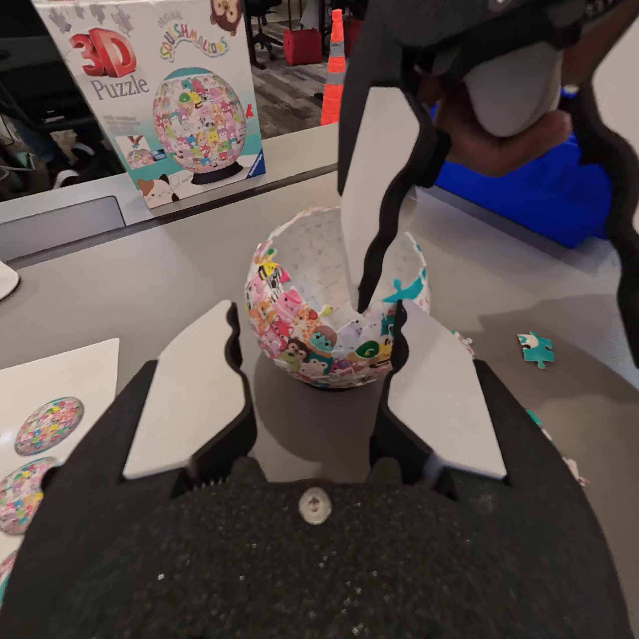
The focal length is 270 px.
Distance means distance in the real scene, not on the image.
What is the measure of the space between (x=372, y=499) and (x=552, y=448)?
0.046 m

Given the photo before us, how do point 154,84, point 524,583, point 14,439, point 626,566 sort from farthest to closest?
point 154,84, point 14,439, point 626,566, point 524,583

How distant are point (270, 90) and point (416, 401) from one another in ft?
12.070

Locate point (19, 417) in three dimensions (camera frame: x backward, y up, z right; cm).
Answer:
(-21.3, -7.8, -23.8)

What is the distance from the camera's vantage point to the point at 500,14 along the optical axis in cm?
7.4

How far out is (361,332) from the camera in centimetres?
14.0

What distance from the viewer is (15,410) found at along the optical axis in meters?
0.216

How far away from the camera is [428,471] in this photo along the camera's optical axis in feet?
0.206

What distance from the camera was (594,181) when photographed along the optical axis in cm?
28.2

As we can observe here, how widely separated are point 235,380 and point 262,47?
540.8 cm

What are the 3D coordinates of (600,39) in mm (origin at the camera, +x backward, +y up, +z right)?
(-95, 99, 100)

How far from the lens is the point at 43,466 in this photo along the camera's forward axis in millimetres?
189

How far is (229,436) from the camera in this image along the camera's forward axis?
6.6 cm

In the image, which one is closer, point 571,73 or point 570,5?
point 570,5

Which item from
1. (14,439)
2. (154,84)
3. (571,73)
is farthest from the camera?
(154,84)

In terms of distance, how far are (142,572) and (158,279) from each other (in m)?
0.317

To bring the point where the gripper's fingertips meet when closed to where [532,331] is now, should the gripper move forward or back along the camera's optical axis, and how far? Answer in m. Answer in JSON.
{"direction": "forward", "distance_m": 0.120}

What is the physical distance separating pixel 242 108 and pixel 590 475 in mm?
533

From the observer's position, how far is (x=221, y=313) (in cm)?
11.2

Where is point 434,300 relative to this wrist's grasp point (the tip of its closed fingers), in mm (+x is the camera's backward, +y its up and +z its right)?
(-145, 11, 124)

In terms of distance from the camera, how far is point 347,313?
0.138m

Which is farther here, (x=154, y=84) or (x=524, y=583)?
(x=154, y=84)

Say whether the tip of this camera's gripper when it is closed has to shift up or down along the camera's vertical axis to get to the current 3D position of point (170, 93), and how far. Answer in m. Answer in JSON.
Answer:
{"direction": "up", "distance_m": 0.257}

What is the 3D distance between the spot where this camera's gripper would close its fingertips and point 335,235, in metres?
0.045

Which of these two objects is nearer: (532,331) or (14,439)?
(14,439)

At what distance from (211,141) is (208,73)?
71mm

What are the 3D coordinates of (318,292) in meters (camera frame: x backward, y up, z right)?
(-0.141, 0.014, 0.000)
